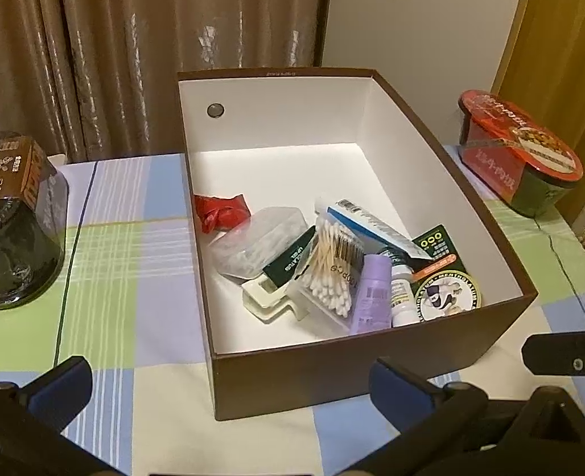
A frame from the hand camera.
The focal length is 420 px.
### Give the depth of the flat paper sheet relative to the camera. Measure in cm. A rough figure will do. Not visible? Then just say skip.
skip

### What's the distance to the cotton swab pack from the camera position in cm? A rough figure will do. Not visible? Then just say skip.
34

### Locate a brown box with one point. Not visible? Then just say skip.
(297, 378)

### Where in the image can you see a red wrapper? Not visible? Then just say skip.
(219, 210)

